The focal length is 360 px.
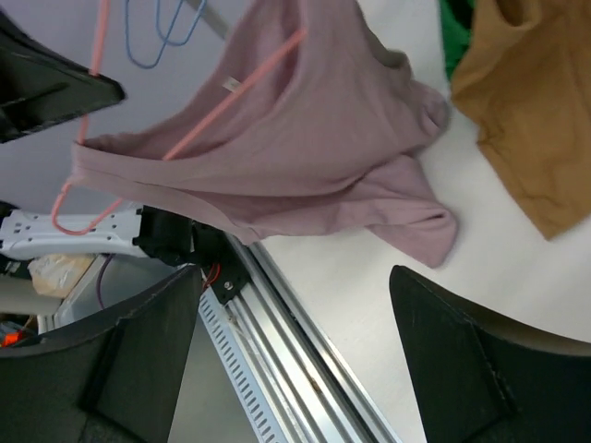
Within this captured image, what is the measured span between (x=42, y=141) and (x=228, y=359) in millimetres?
528

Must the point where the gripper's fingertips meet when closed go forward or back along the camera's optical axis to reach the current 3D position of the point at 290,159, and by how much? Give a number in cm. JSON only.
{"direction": "forward", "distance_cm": 21.4}

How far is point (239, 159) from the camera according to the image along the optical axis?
33.7cm

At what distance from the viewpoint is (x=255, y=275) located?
0.578 meters

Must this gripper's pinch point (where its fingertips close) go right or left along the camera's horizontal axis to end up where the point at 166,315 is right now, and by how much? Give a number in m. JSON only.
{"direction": "left", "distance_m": 0.039}

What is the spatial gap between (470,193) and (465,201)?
0.011 meters

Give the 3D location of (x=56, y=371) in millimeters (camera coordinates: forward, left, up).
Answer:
(61, 41, -25)

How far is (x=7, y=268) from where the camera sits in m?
0.531

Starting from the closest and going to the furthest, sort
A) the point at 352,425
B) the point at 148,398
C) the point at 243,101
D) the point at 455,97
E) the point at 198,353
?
the point at 148,398, the point at 243,101, the point at 455,97, the point at 352,425, the point at 198,353

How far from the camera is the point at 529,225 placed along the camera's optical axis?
1.262 feet

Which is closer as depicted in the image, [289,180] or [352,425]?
[289,180]

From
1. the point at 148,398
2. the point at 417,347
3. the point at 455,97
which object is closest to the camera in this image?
the point at 148,398

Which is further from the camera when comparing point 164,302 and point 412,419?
point 412,419

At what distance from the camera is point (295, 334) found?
507 millimetres

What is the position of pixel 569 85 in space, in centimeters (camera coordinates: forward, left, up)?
(37.5, -28.3, 14.7)

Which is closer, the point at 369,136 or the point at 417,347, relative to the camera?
the point at 417,347

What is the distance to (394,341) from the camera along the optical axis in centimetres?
42.8

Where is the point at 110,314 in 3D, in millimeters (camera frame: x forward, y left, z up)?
(94, 50, -23)

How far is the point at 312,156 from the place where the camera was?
37.5 cm

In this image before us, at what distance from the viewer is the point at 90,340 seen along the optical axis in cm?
7.5

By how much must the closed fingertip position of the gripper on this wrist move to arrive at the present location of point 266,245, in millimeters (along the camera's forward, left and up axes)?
(438, 51, -12)

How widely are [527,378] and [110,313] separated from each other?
3.76 inches

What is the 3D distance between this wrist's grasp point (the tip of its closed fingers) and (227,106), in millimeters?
214

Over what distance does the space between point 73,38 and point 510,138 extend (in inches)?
26.69

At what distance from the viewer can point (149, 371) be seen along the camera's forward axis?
0.318 feet

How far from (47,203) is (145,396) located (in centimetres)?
80.8

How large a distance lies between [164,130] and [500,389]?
1.022 ft
